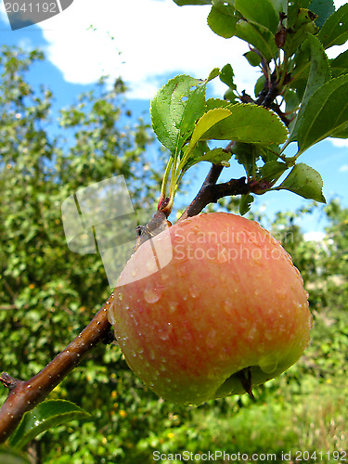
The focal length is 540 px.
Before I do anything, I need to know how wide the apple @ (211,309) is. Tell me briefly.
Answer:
7.3 centimeters, roughly.
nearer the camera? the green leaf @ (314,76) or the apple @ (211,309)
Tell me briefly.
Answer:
The apple is the nearer one.
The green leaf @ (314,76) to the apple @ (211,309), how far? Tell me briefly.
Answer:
Around 11.6 centimeters.
